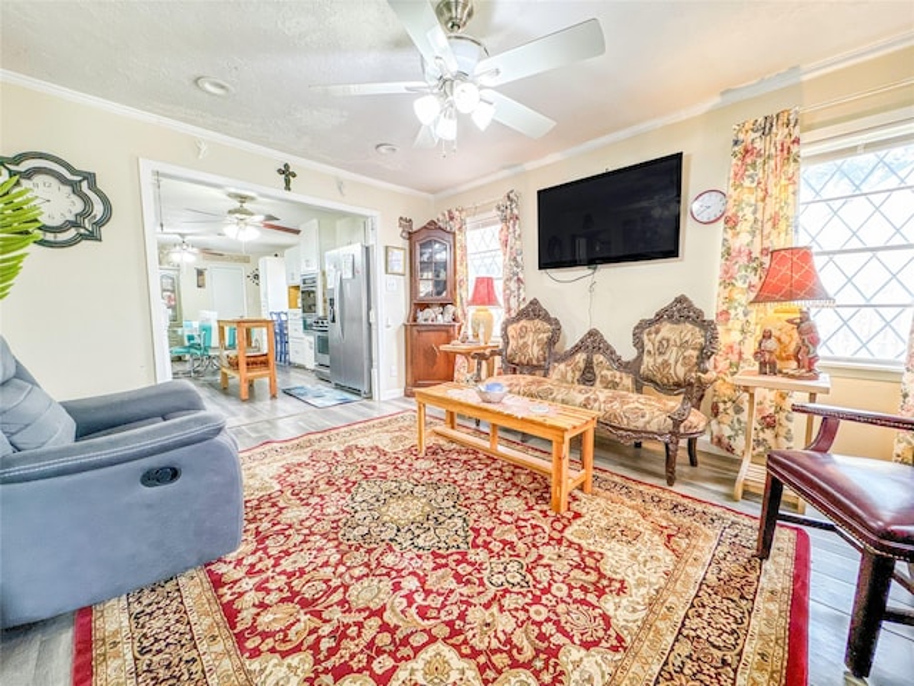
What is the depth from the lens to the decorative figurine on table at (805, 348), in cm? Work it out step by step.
Edges: (801, 309), (810, 378)
Physical size parallel to the image plane ~ 39.9 cm
Size in pixels = sqrt((810 - 801)**2 + (378 - 309)**2) = 70 px
Focal length ~ 350 px
Depth = focal length * physical size / size in pixels = 350 * 39.9 / 70 = 199.5 cm
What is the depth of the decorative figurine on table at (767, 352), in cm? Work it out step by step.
Edges: (766, 328), (765, 375)
Physical size parallel to the image plane ~ 27.8 cm
Size in pixels = sqrt((766 - 765)**2 + (375 - 328)**2) = 47 px
Depth = focal length * physical size / size in pixels = 350 * 27.8 / 47 = 207.0 cm
